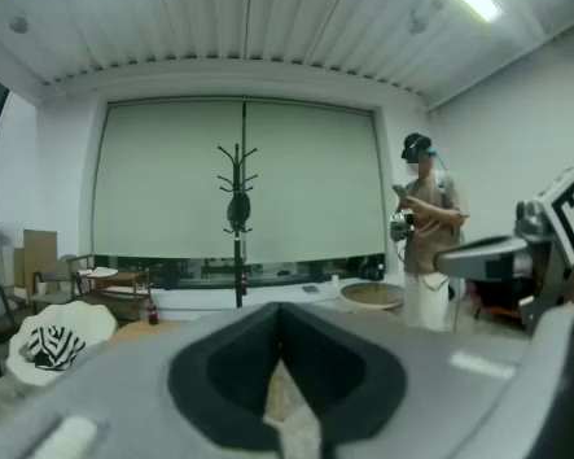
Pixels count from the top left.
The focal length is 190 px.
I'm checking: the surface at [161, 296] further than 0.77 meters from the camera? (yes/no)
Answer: yes
